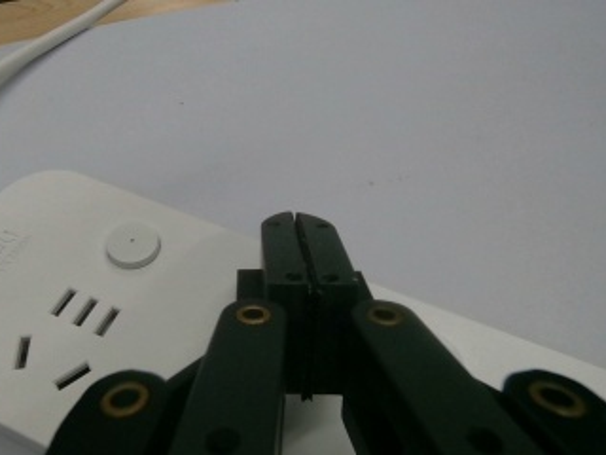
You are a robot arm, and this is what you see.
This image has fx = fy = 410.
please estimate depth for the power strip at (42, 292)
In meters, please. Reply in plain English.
From where the picture was taken, the power strip at (42, 292) is about 0.103 meters away.

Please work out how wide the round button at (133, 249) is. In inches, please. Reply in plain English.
Side to side, the width of the round button at (133, 249) is about 0.6 inches.

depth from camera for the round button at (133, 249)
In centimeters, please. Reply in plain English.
The estimated depth of the round button at (133, 249) from the camera is 11.1 centimeters.

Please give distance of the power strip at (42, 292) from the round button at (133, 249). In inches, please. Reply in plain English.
The real-world distance between the power strip at (42, 292) and the round button at (133, 249) is approximately 1.0 inches.

